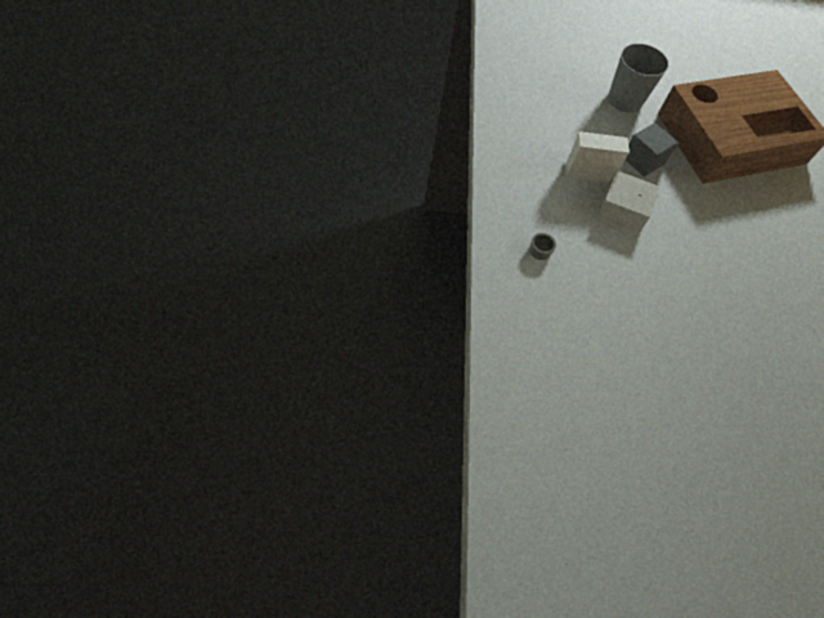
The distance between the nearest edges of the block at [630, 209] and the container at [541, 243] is 9 centimeters.
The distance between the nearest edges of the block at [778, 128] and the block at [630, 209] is 10 centimeters.
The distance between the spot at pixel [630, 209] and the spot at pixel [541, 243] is 13 centimeters.
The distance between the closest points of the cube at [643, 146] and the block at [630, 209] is 4 centimeters.
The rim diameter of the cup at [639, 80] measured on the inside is 7 centimeters.
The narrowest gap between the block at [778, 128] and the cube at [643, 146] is 4 centimeters.
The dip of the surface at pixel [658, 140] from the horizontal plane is 0 degrees.
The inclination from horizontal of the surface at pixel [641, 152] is 89 degrees.
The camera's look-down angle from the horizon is 60 degrees.
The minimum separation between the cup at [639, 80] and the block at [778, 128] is 2 centimeters.
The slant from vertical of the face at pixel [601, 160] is 0 degrees.
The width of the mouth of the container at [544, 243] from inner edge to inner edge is 3 centimeters.
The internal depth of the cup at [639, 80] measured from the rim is 8 centimeters.
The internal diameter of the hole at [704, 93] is 4 centimeters.
